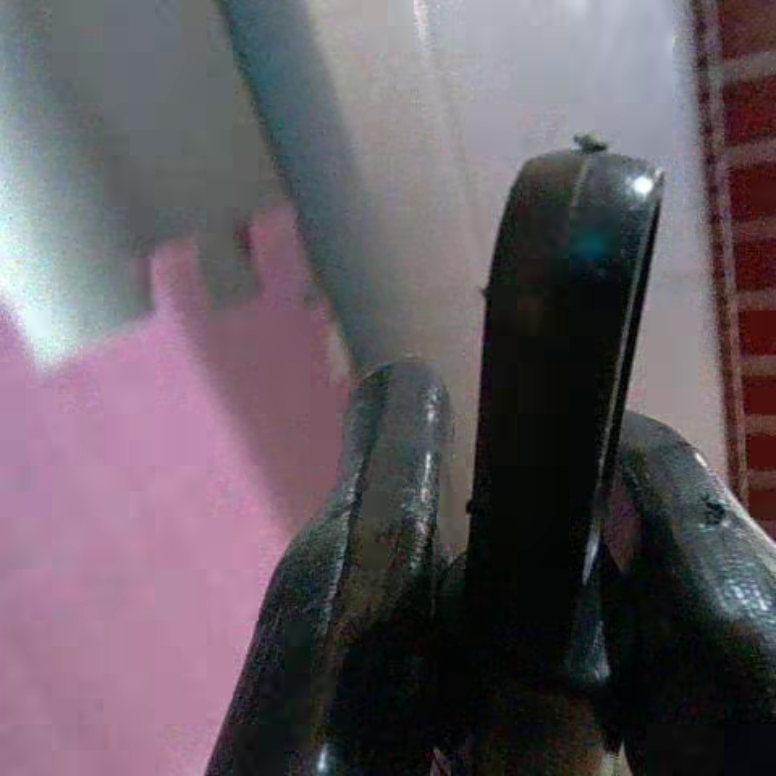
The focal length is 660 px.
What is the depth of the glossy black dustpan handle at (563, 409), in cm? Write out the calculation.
Actual size ≈ 1.3 cm
Edge pixels: (480, 395), (619, 419)
Size in the image = √((619 - 480)² + (419 - 395)²) = 141 px
Distance = focal length × actual size / size in the image = 660 × 1.3 / 141 = 6.1 cm
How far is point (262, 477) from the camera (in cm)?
45.3
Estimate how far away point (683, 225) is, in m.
0.467
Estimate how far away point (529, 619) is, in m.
0.065
